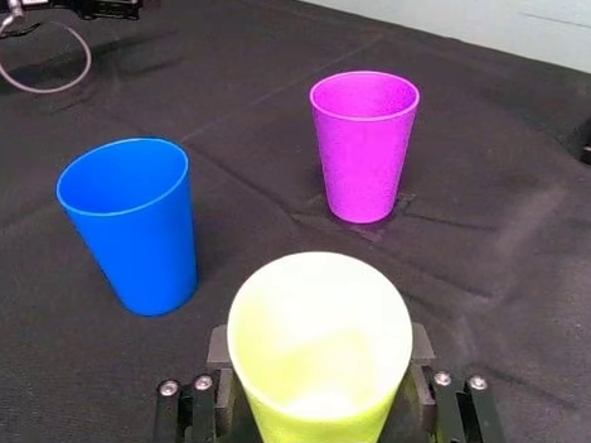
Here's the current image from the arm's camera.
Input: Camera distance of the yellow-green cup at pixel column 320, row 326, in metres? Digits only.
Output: 0.185
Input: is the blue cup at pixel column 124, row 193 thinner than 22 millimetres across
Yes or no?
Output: no
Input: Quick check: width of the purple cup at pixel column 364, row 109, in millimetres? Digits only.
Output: 52
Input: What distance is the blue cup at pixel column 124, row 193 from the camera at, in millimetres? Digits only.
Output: 276
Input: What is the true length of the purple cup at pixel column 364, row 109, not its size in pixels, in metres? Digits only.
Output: 0.097
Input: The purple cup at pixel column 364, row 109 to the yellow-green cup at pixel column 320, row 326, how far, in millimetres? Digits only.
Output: 182
